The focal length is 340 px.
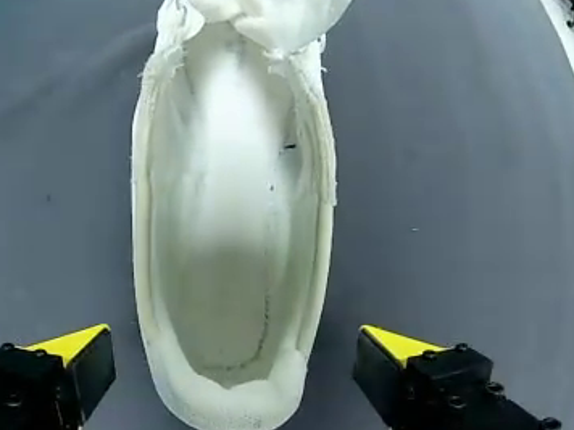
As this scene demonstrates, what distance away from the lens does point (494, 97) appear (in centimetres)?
27.3

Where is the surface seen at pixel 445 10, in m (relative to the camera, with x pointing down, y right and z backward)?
(-0.209, 0.176, -0.284)

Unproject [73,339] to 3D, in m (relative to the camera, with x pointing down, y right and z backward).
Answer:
(0.036, -0.059, -0.078)

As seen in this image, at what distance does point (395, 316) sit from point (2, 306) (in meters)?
0.265

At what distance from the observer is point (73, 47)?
20.0 cm

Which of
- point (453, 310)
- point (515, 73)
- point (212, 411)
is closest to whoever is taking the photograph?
point (212, 411)

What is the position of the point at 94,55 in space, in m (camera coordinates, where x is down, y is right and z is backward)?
(-0.119, -0.139, -0.202)

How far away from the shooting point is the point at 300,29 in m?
0.108

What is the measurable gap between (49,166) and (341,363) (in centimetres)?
23.1

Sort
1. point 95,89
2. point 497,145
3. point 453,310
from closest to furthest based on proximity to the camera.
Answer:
point 95,89 → point 453,310 → point 497,145

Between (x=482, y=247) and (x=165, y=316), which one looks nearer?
(x=165, y=316)

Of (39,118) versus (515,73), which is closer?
(39,118)

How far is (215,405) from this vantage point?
0.080 meters

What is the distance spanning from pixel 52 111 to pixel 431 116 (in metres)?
0.287

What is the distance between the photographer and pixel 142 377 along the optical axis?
0.176 meters

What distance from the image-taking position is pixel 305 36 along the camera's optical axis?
107 millimetres

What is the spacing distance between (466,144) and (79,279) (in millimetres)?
303

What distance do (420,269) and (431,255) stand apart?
14 millimetres

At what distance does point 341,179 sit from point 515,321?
0.664ft

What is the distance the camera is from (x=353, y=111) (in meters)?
0.234

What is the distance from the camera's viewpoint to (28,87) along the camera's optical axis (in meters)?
0.188

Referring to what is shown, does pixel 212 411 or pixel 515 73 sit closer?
pixel 212 411

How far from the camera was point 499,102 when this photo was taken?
273mm
